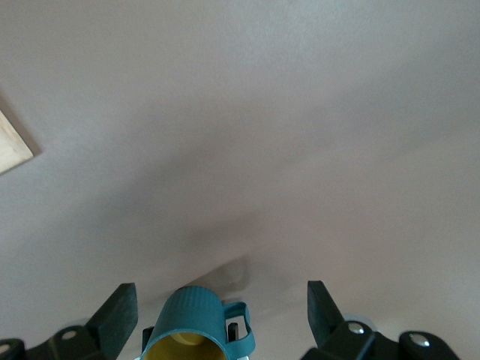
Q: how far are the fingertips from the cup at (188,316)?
5.1 inches

